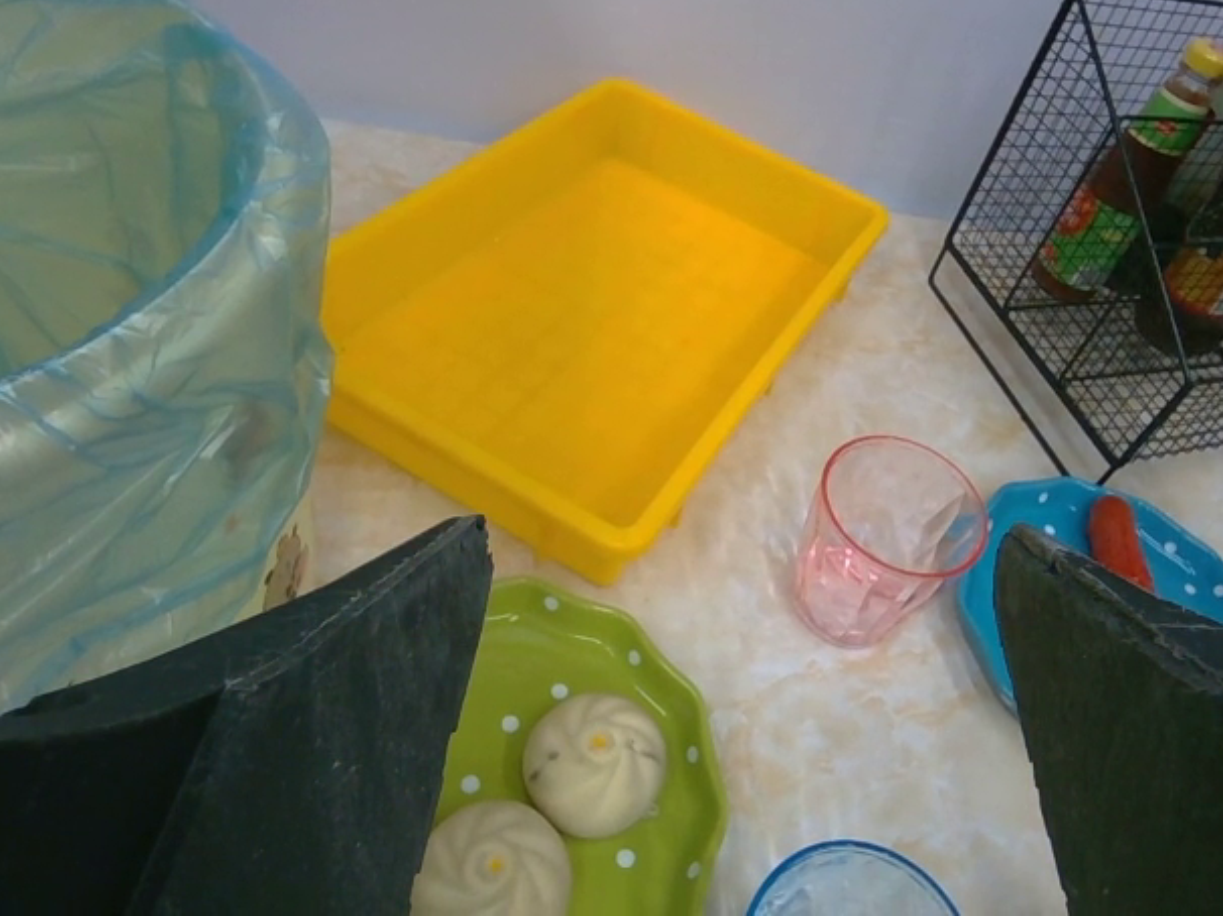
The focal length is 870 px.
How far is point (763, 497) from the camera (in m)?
0.514
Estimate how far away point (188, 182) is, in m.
0.304
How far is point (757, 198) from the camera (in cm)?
67.3
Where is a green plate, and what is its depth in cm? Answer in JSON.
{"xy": [566, 644], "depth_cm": 41.2}
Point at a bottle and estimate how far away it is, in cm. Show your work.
Pixel: (1072, 265)
Opposite edges: (1108, 149), (1165, 188)
Span in pixels = sqrt((1165 - 1108)**2 + (188 - 149)**2) = 69 px
True span ~ 4.6 cm
Distance from the camera = focal length * true span / span in pixels = 870 * 4.6 / 69 = 58.0 cm
